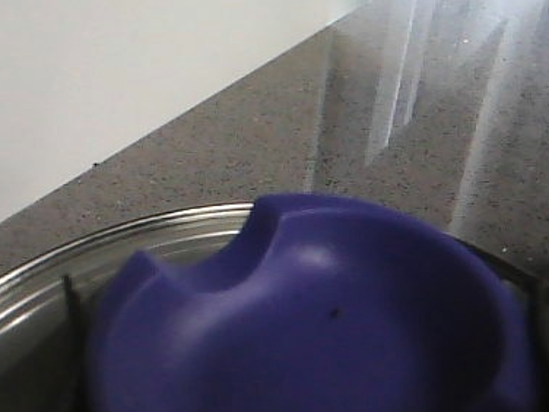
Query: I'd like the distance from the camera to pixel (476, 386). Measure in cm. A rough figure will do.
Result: 9
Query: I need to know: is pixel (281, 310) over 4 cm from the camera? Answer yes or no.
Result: yes
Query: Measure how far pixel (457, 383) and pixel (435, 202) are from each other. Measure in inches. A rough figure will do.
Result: 16
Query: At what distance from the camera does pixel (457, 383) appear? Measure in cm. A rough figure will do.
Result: 9
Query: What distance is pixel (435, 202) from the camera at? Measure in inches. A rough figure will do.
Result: 19
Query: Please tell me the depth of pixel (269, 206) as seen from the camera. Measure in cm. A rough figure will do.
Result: 11
